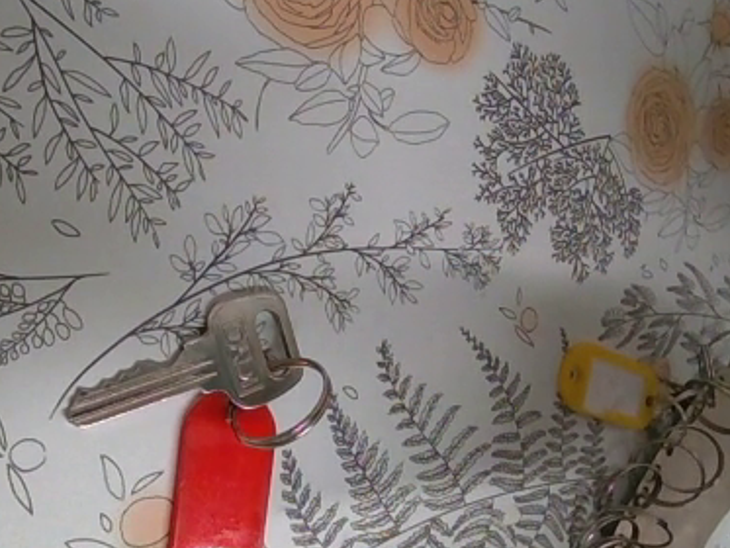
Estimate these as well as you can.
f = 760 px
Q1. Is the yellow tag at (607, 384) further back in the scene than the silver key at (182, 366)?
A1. Yep

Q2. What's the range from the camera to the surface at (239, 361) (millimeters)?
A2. About 165 millimeters

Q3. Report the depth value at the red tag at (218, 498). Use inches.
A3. About 6.3 inches

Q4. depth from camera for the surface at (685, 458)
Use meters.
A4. About 0.278 meters

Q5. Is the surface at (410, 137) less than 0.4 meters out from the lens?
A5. Yep

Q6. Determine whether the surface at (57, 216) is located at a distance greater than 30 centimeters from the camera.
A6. Nope

